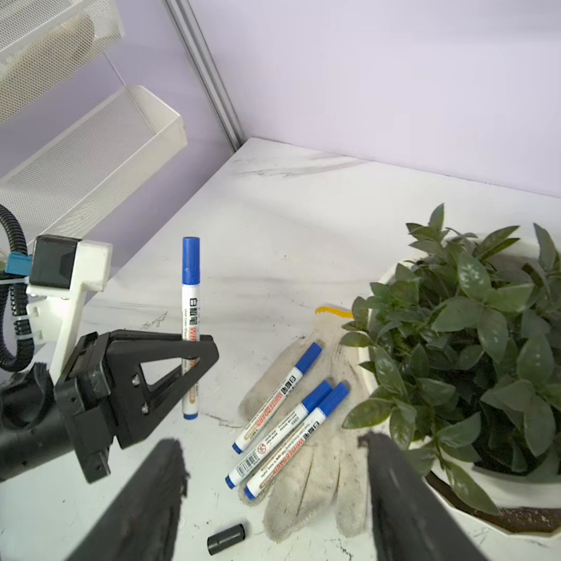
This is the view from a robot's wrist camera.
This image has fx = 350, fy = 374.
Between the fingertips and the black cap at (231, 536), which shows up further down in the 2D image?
The black cap at (231, 536)
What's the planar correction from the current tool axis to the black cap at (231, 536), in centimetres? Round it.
3cm to the left / 28cm down
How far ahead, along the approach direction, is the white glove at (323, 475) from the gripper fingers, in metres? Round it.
0.15m
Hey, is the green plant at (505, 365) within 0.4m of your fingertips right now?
Yes
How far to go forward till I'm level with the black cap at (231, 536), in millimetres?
121mm
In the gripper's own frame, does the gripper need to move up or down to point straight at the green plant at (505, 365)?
Down
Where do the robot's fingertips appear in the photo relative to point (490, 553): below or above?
Above
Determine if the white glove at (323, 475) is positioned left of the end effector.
No
